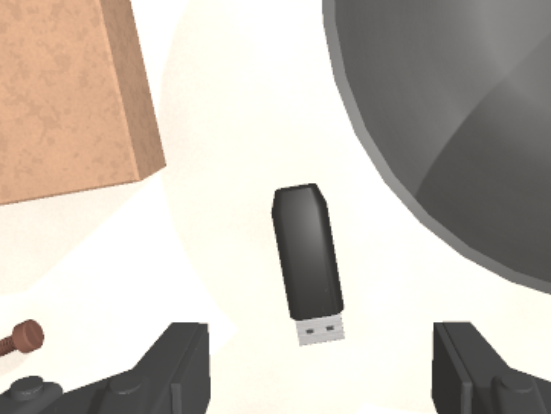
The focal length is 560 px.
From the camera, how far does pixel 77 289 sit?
18.5 centimetres

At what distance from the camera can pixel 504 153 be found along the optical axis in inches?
6.20

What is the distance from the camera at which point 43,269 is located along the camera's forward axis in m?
0.184

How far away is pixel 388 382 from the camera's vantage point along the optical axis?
0.184 metres

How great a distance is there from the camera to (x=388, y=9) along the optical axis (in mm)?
145

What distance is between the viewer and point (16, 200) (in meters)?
0.151

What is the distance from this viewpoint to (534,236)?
15.0cm

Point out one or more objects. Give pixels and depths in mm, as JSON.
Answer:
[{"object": "bolt", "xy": [20, 339], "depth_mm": 179}, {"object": "plug", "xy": [309, 263], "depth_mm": 168}, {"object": "bowl", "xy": [531, 54], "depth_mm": 154}]
